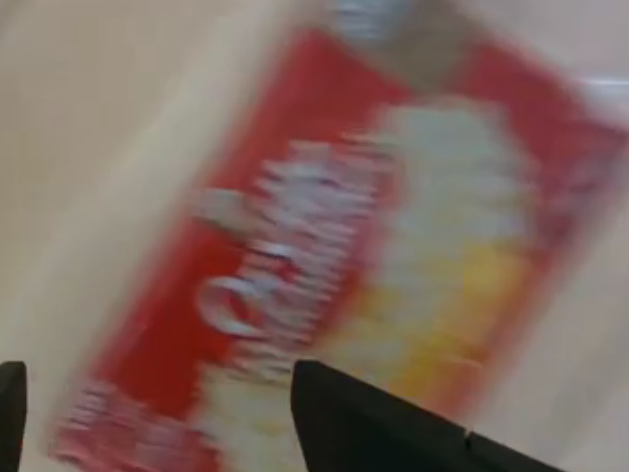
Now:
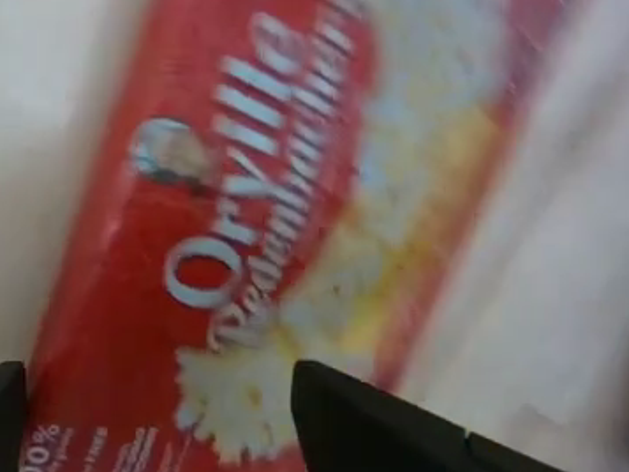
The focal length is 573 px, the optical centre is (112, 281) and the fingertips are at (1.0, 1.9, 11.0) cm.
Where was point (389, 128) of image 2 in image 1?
[412, 238]
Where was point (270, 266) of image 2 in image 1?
[293, 318]
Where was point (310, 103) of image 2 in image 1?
[339, 204]
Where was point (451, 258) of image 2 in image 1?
[487, 370]
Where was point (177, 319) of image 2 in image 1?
[205, 335]
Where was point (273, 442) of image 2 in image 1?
out of view
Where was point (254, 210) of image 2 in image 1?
[282, 268]
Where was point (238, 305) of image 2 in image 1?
[262, 341]
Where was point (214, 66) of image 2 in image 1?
[258, 163]
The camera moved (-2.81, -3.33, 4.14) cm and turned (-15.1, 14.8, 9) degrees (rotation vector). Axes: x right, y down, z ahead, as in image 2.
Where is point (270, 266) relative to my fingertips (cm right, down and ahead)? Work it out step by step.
Same point in image 1: (293, 318)
Lens distortion: small
With the camera's turn undone = (293, 318) rotated by (15.1, -14.8, -9) degrees = (133, 150)
Disparity in x = 133 - 270 = -137 px
Pixels from centre = 133 - 112 = 21 px
Depth = (focal length · move right - pixels from centre · move ahead) / disparity = (573 · (-2.81) - 21 · 4.14) / (-137) = (-1610.13 - 86.94) / (-137) = -1697.07 / (-137) = 12.4 cm
Right of the camera = (x - centre x) · depth / focal length = (270 - 112) · 12.4 / 573 = 3.4 cm
Down from the camera = (y - centre y) · depth / focal length = (266 - 281) · 12.4 / 573 = -0.3 cm
Offset = (right, down, depth) - fingertips = (3.4, -0.3, 12.4) - (1.0, 1.9, 11.0) = (2.4, -2.2, 1.4) cm
Between the fingers? no
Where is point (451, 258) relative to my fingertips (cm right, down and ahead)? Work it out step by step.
Same point in image 1: (487, 370)
Lens distortion: small
With the camera's turn undone = (487, 370) rotated by (15.1, -14.8, -9) degrees = (301, 174)
Disparity in x = 301 - 451 = -150 px
Pixels from centre = 301 - 112 = 189 px
Depth = (focal length · move right - pixels from centre · move ahead) / disparity = (573 · (-2.81) - 189 · 4.14) / (-150) = (-1610.13 - 782.46) / (-150) = -2392.59 / (-150) = 16.0 cm
Right of the camera = (x - centre x) · depth / focal length = (451 - 112) · 16.0 / 573 = 9.5 cm
Down from the camera = (y - centre y) · depth / focal length = (258 - 281) · 16.0 / 573 = -0.6 cm
Offset = (right, down, depth) - fingertips = (9.5, -0.6, 16.0) - (1.0, 1.9, 11.0) = (8.5, -2.5, 5.0) cm
Between the fingers? no
